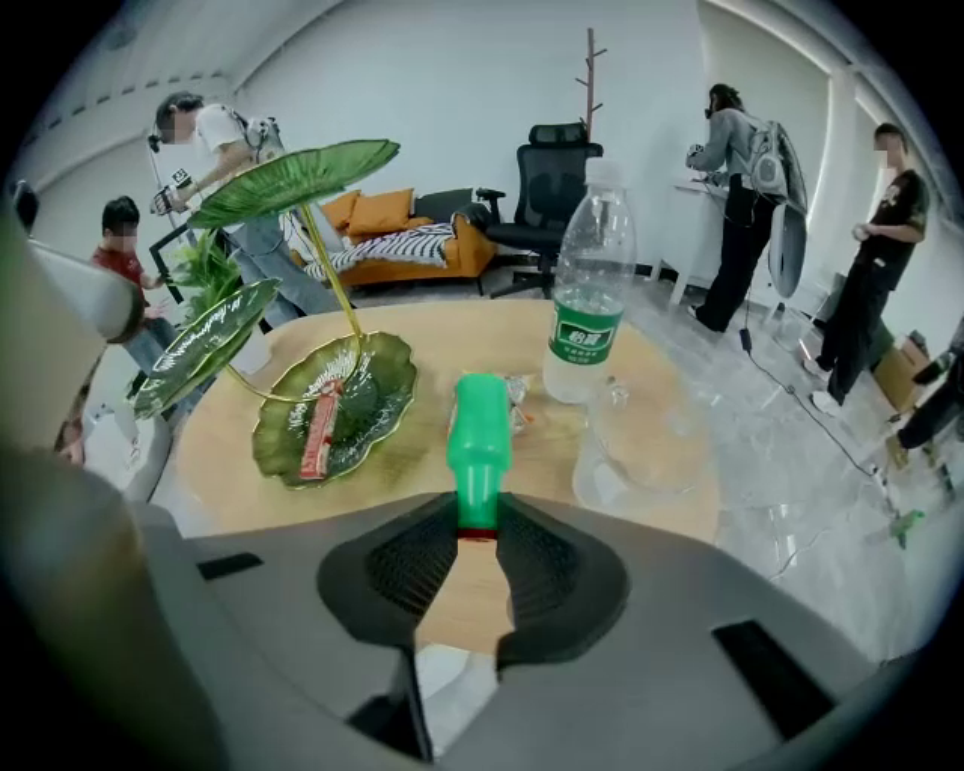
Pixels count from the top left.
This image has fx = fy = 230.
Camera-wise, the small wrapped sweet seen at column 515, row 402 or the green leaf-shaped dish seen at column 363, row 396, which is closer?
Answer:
The small wrapped sweet.
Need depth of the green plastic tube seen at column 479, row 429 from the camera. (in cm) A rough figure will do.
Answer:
I'd estimate 12 cm.
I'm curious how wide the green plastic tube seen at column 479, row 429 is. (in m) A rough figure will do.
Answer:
Best guess: 0.03 m.
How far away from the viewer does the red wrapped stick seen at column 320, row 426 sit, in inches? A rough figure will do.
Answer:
It's about 8 in away.
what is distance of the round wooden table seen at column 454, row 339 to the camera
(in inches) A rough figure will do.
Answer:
15 in or so.
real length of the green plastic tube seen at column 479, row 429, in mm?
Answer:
Somewhere around 90 mm.
